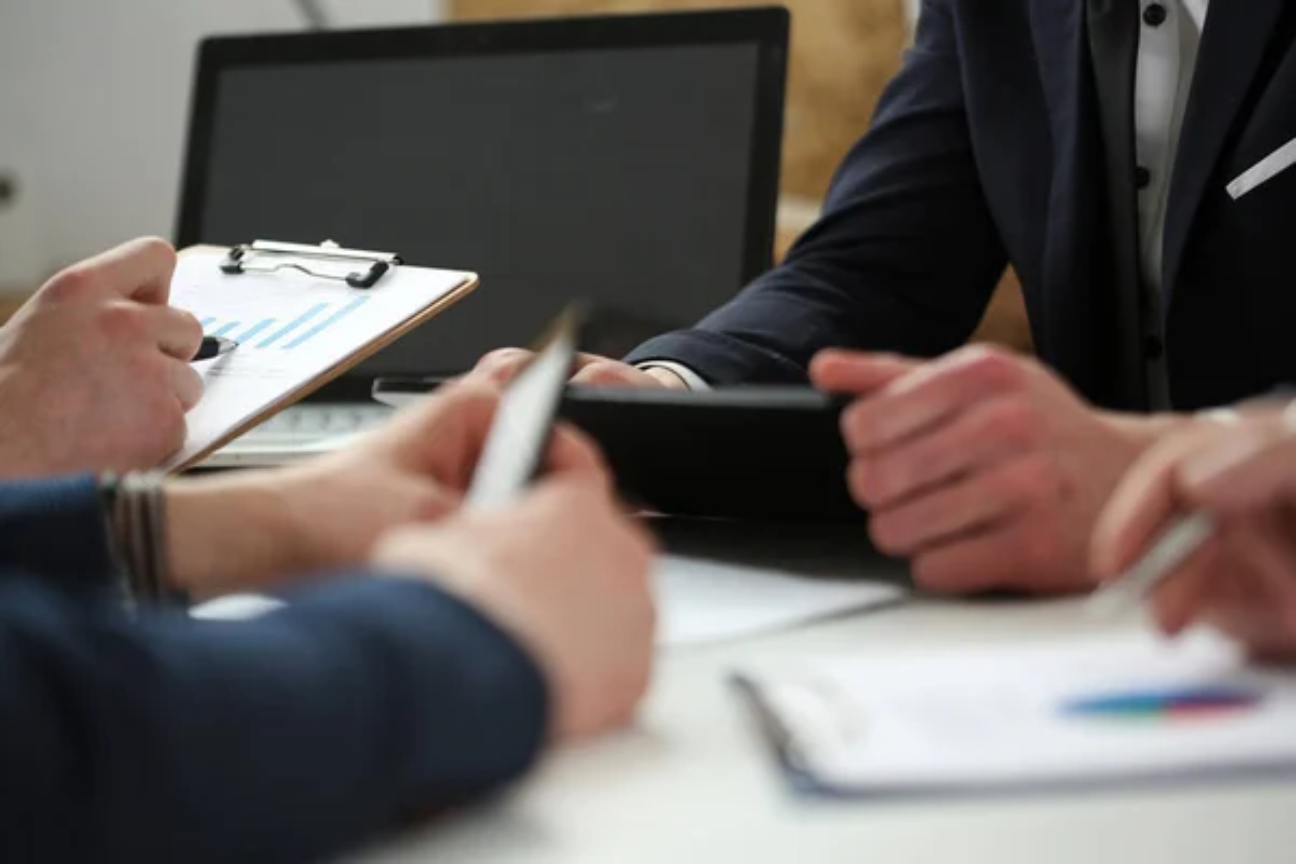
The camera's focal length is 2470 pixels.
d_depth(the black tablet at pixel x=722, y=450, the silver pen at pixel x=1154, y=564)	0.24 m
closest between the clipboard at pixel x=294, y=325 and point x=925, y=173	the clipboard at pixel x=294, y=325
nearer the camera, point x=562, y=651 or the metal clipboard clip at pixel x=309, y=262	point x=562, y=651
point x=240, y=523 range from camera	1.20 m
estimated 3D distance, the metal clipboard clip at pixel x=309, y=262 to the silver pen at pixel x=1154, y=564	0.84 m
